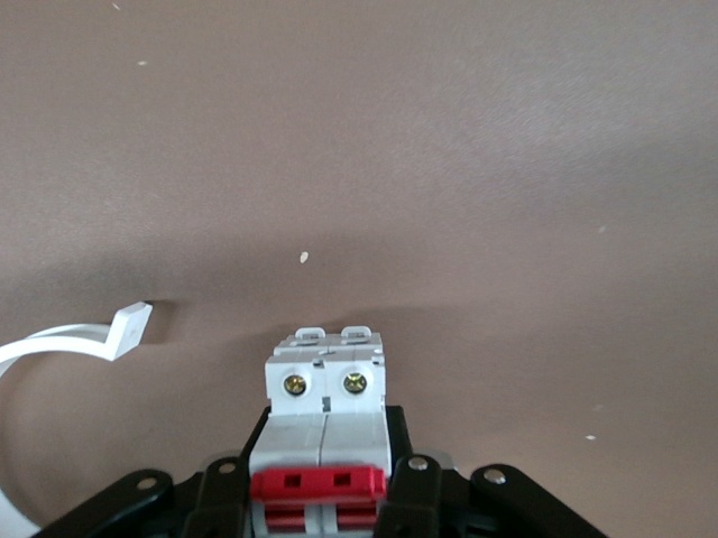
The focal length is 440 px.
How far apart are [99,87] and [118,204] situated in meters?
0.05

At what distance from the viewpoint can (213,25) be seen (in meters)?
0.18

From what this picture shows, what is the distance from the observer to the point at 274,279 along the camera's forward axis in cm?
19.2

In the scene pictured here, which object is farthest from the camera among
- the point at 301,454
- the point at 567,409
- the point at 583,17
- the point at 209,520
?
the point at 567,409

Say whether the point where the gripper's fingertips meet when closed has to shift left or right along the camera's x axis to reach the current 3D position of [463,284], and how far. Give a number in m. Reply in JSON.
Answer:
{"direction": "right", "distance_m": 0.056}

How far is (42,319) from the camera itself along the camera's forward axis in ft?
0.64

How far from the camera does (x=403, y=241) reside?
7.48 inches

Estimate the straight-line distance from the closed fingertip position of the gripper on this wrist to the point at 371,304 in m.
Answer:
0.06

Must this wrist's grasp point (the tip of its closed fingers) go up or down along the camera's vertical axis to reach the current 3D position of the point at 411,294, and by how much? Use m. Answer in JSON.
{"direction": "up", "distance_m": 0.049}

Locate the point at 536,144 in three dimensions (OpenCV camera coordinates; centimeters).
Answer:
(7.5, -5.4, 18.4)

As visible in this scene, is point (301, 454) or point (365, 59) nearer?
point (301, 454)

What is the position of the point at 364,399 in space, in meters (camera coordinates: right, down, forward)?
(0.001, 0.039, 0.133)

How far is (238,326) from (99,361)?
0.07 metres

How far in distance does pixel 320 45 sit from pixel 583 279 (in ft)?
0.50

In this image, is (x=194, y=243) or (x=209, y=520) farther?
(x=194, y=243)

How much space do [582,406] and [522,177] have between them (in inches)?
4.32

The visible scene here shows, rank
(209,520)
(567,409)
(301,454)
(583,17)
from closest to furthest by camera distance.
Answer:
1. (209,520)
2. (301,454)
3. (583,17)
4. (567,409)

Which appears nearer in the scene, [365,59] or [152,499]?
[152,499]

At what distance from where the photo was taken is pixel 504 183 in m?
0.19

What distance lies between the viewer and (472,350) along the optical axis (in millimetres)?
197

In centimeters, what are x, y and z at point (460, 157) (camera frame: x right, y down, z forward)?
(4.2, -4.8, 18.5)

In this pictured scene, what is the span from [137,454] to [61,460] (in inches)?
1.45

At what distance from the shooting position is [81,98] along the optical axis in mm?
181

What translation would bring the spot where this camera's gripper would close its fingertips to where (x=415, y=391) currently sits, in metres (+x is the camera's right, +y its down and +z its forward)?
(0.036, -0.004, 0.036)

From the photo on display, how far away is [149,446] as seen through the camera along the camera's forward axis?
203 mm

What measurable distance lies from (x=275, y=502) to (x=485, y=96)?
16.7 cm

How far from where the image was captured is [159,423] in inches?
7.94
